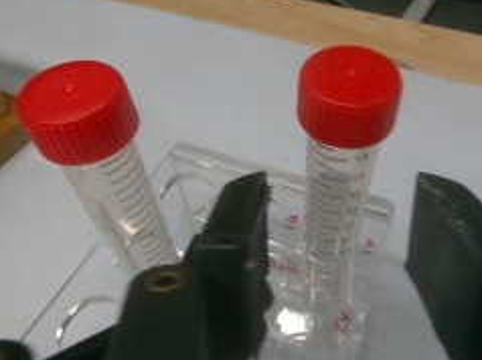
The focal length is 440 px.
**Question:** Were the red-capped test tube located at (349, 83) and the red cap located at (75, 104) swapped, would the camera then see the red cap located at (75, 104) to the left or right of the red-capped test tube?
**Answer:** right

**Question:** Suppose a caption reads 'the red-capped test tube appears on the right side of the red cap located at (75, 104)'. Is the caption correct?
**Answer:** yes

